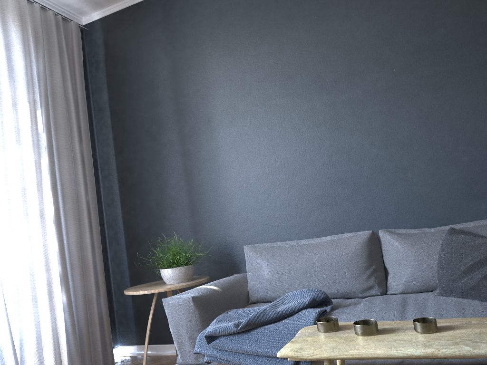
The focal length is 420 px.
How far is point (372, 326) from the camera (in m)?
1.268
